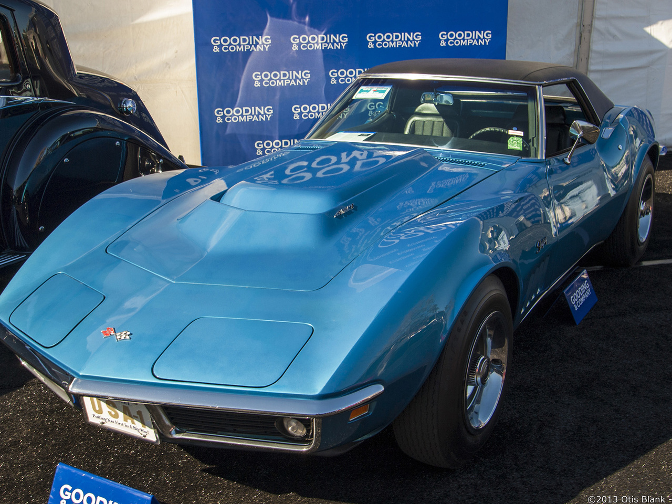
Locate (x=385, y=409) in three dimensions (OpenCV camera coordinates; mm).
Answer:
(141, 451, 1701)

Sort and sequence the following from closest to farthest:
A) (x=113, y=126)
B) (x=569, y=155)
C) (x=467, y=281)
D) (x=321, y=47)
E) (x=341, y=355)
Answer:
(x=341, y=355) → (x=467, y=281) → (x=569, y=155) → (x=113, y=126) → (x=321, y=47)

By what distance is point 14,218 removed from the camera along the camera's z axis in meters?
3.10

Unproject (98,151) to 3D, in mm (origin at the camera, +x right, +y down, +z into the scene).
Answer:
(-1386, -586, 3470)

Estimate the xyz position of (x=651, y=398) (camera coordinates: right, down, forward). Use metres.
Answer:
(1.34, 0.62, 2.53)

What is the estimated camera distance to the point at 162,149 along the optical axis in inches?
156

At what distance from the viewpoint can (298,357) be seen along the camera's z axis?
1630 millimetres

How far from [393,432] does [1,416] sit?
168cm

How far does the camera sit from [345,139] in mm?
3228

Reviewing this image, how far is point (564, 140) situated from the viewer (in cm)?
345

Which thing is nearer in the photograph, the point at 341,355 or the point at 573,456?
the point at 341,355

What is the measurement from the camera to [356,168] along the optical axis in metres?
2.60

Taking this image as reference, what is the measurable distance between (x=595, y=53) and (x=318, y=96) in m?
3.41

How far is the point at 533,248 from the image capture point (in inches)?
97.0

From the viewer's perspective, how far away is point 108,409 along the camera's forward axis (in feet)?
5.76

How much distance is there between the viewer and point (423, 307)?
1.78 m

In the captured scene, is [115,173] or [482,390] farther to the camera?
[115,173]

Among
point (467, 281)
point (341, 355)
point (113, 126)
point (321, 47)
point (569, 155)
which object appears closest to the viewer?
point (341, 355)

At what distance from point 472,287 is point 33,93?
3056 millimetres

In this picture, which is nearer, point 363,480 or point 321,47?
point 363,480

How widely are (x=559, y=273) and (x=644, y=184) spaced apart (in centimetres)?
167

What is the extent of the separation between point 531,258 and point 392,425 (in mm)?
935

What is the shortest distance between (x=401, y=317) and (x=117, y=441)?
1.32 m
